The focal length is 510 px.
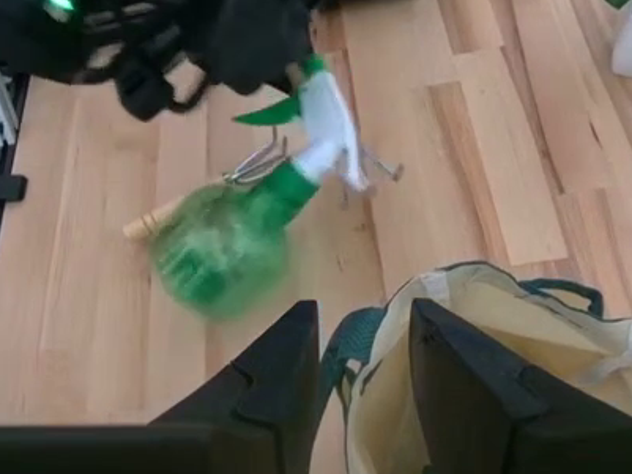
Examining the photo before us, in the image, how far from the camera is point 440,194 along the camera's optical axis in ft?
1.326

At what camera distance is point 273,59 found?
0.843 ft

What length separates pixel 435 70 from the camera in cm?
45.5

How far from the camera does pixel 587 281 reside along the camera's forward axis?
1.172 ft

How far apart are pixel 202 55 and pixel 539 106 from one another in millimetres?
300

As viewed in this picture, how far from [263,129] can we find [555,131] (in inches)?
9.68

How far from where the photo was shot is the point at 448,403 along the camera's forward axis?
0.083 m

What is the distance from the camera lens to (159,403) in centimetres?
37.3

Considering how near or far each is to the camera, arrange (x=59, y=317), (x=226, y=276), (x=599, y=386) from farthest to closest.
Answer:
(x=59, y=317) > (x=226, y=276) > (x=599, y=386)

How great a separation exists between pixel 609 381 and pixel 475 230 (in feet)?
0.565

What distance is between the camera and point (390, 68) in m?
0.464

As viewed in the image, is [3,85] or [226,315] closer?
[226,315]

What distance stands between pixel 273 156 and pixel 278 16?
0.207m

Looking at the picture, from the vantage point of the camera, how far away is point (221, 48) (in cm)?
23.7

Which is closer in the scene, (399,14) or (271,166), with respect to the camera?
(271,166)

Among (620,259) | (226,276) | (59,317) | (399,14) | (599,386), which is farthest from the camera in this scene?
(399,14)

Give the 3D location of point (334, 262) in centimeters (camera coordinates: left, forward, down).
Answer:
(-1.5, 39.6, 1.9)

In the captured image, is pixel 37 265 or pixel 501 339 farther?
pixel 37 265

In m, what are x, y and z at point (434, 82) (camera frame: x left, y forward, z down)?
(-0.105, 0.449, -0.137)

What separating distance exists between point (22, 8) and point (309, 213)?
0.259 meters

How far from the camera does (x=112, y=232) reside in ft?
1.451

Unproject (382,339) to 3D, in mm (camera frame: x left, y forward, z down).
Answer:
(-29, 220, 44)

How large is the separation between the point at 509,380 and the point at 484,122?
0.391m
